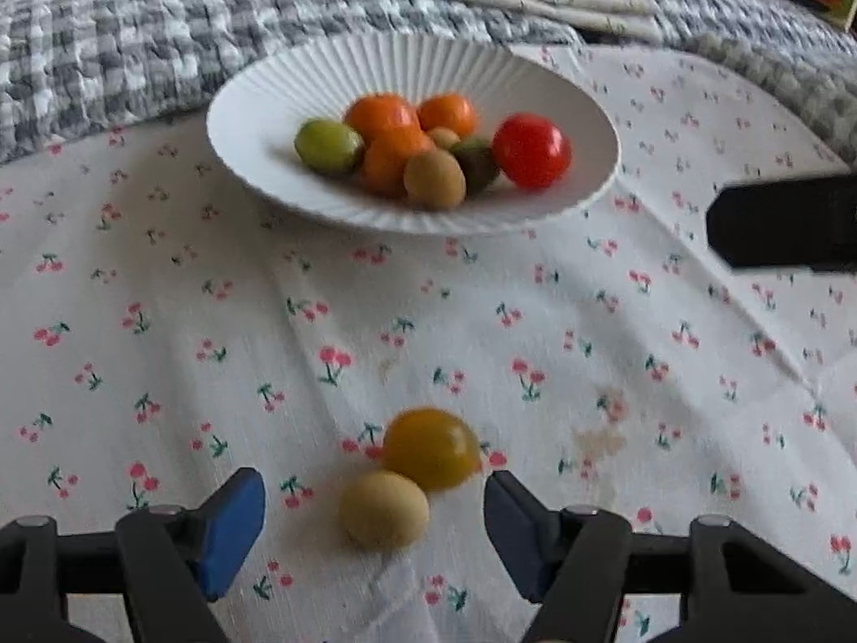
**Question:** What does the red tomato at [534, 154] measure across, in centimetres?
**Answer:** 3.7

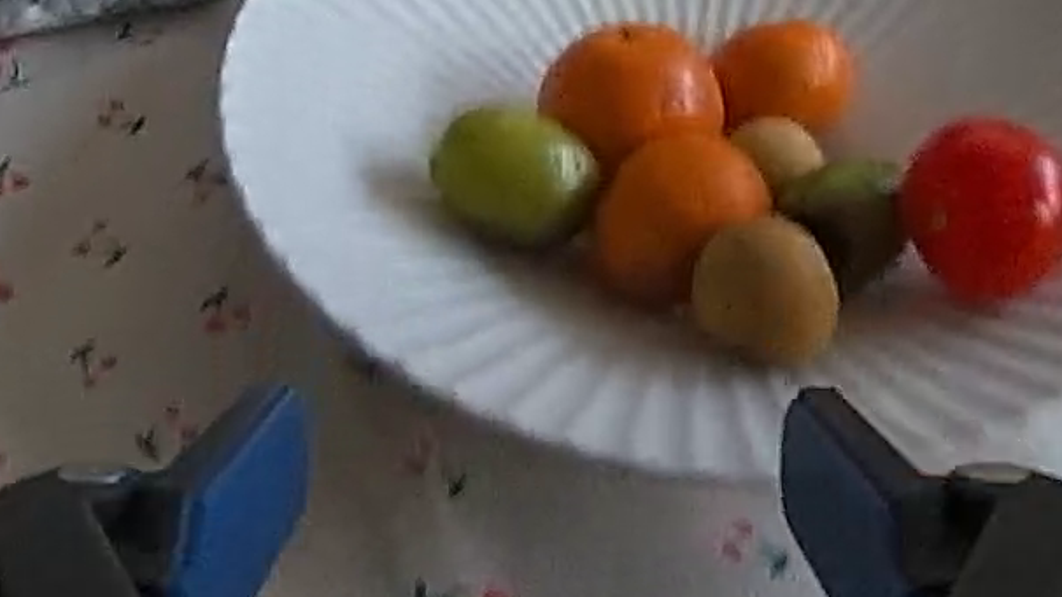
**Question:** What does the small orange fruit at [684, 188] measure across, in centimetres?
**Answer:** 2.3

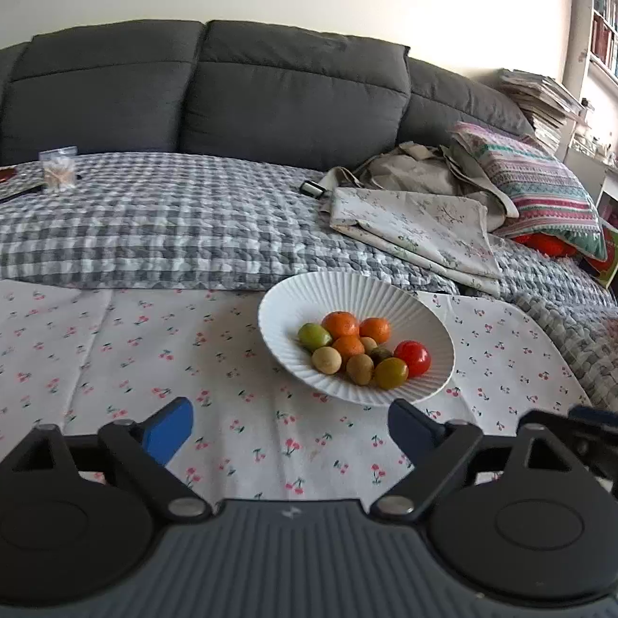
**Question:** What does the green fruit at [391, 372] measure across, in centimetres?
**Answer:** 3.2

